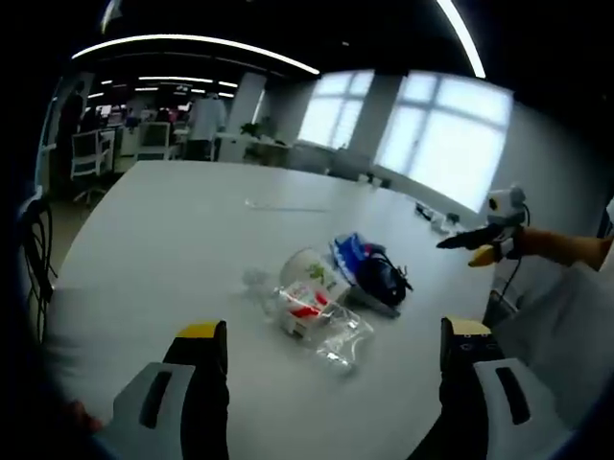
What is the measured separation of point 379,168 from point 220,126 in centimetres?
236.2

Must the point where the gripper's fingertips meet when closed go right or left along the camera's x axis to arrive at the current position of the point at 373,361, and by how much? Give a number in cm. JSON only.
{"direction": "right", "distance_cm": 6.1}

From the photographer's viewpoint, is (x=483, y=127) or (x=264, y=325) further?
(x=483, y=127)

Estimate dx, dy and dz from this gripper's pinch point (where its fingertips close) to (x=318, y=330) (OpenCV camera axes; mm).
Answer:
(-6, 54, 83)

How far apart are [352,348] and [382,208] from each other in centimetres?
86.1

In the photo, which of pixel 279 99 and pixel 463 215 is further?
pixel 279 99

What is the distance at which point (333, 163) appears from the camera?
2.524 meters

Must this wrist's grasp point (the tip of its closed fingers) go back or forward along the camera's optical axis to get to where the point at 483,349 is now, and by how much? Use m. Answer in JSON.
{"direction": "back", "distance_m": 0.065}

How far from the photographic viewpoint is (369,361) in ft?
0.710

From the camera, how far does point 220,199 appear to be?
503 mm

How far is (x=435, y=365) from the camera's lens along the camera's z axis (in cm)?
22.3

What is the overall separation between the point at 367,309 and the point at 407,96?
3241mm

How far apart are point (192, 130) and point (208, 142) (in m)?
0.299

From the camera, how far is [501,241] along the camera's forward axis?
227 millimetres

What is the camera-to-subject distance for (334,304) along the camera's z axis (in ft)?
0.723

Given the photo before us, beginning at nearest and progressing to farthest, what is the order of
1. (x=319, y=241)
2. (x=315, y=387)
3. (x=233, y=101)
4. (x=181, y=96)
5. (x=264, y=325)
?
(x=315, y=387)
(x=264, y=325)
(x=319, y=241)
(x=181, y=96)
(x=233, y=101)

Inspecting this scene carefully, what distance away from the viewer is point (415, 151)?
243.1 cm

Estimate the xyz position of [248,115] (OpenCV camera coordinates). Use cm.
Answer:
(-212.6, -327.0, 455.7)

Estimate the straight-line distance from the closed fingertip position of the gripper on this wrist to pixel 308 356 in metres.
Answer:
0.120

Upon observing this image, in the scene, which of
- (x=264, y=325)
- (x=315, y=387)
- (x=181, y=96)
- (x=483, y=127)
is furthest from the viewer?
(x=181, y=96)

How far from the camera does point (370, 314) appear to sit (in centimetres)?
29.8

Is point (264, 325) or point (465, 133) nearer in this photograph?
point (264, 325)

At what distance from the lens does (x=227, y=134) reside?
272.6 centimetres

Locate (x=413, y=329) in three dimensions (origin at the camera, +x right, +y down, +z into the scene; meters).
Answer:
(0.143, 0.155, 0.289)

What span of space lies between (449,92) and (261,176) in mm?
2792

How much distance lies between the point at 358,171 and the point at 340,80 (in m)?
2.405

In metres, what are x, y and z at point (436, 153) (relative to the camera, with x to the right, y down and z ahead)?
(1.414, -1.060, 2.222)
